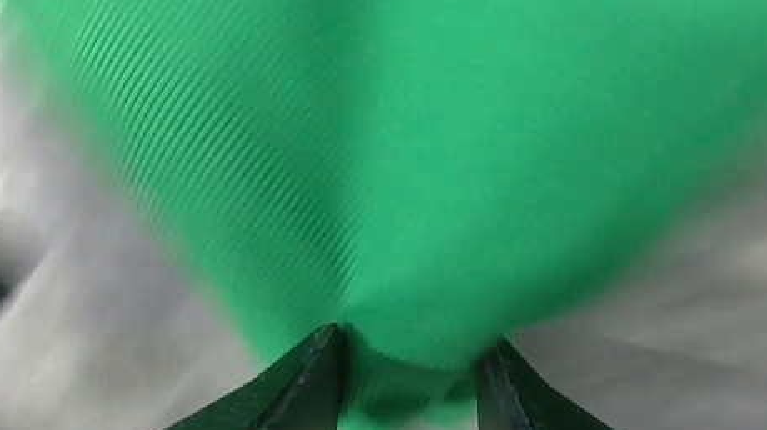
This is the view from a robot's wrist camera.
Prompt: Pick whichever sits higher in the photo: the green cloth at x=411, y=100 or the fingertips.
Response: the green cloth at x=411, y=100

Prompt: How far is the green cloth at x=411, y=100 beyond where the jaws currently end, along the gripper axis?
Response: ~0.034 m

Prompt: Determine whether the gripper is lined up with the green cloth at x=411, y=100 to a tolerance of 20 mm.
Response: no

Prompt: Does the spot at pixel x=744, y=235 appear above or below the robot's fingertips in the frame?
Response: above

